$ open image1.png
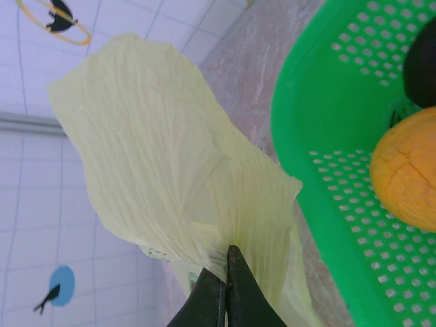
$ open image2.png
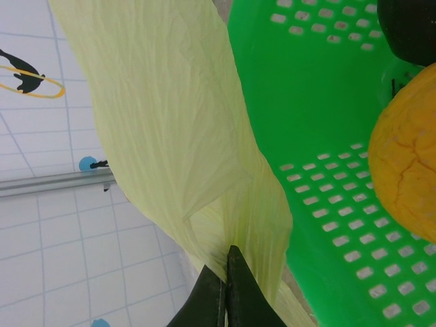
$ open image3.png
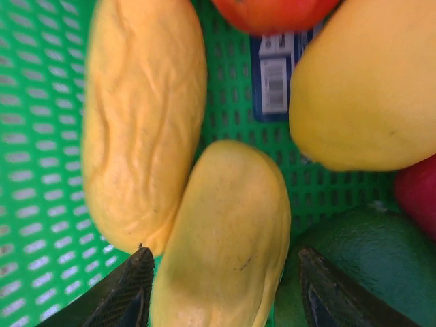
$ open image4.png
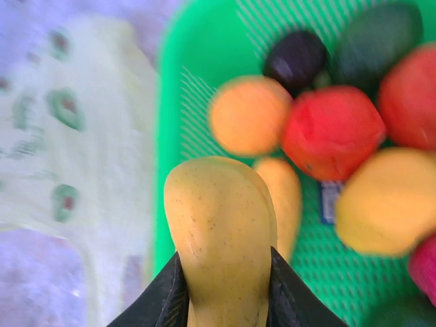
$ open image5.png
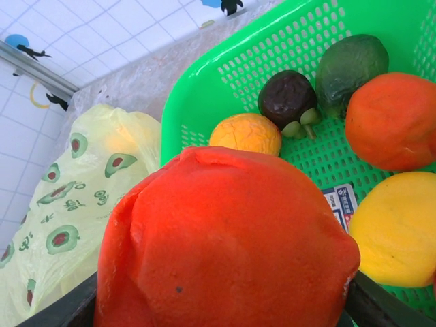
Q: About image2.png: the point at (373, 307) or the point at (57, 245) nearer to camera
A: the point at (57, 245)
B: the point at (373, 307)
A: B
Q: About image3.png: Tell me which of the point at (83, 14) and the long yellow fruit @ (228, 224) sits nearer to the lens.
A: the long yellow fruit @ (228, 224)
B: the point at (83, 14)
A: A
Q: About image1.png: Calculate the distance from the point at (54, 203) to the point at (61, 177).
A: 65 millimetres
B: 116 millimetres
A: A
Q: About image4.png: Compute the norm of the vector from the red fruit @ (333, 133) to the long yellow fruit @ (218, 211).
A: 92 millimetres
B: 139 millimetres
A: B
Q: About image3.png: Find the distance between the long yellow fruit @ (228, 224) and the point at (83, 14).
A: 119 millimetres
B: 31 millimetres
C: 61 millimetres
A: A
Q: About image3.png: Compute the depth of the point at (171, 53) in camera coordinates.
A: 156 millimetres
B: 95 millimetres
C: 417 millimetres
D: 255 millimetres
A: B
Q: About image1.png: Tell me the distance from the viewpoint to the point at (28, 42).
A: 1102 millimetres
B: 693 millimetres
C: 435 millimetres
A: C
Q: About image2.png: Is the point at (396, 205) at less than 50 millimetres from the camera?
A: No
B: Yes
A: A
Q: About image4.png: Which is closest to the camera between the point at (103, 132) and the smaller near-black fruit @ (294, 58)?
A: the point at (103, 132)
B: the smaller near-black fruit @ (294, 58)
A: B
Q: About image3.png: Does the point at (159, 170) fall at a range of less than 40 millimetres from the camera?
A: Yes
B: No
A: B
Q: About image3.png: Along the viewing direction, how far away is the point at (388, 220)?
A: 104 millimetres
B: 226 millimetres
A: A
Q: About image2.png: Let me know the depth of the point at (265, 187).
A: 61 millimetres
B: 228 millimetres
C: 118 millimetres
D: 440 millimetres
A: C
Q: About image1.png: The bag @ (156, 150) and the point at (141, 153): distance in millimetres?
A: 7 millimetres
